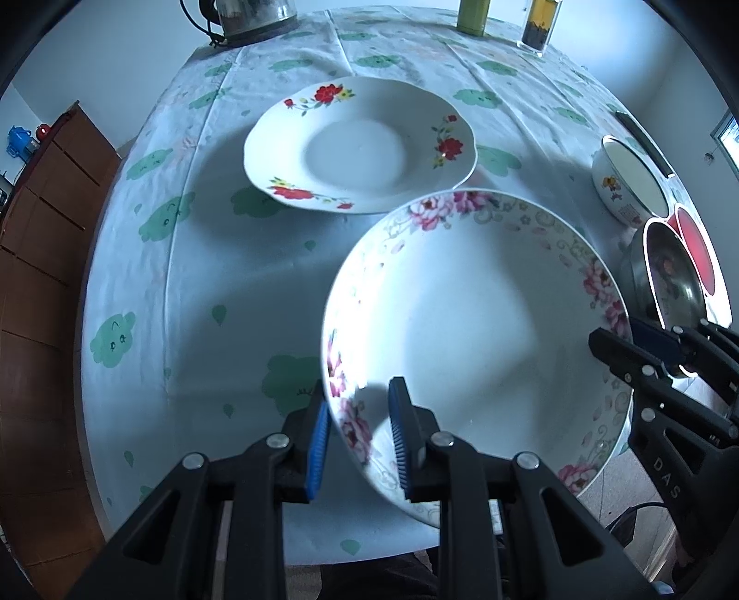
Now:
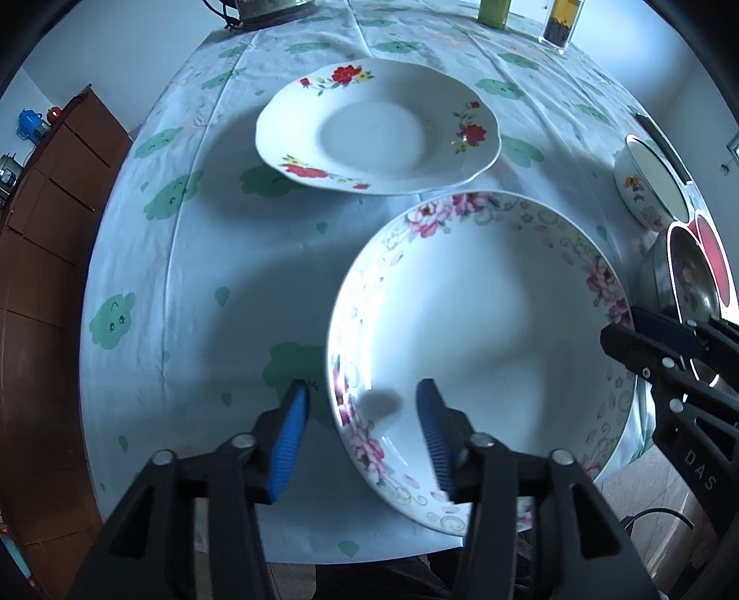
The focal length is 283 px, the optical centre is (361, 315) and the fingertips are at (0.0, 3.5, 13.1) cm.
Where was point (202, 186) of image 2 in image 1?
[194, 207]
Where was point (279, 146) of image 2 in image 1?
[267, 168]
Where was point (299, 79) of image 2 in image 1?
[283, 100]
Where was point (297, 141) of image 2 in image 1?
[283, 163]
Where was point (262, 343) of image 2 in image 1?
[259, 356]
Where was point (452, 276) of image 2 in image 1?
[447, 275]
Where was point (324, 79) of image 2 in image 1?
[307, 99]
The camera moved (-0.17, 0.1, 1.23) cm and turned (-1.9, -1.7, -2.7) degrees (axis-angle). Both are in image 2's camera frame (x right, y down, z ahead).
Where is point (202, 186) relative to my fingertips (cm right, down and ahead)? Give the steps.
Same point in image 1: (194, 207)
Lens distortion: too large to triangulate
Estimated depth ≈ 19.0 cm
Right of the camera ≈ -13.2 cm
Down from the camera ≈ -10.8 cm
Offset = (right, down, depth) − fingertips = (-13.2, -10.8, 19.0) − (0.0, 3.5, 13.1) = (-13.2, -14.3, 5.9) cm
Is that point where the fingertips would close? no
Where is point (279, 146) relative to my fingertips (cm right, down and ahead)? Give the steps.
Same point in image 1: (267, 168)
Lens distortion: too large to triangulate
Estimated depth ≈ 16.6 cm
Right of the camera ≈ -5.7 cm
Down from the camera ≈ -11.8 cm
Offset = (right, down, depth) − fingertips = (-5.7, -11.8, 16.6) − (0.0, 3.5, 13.1) = (-5.7, -15.3, 3.5) cm
Is that point where the fingertips would close? no
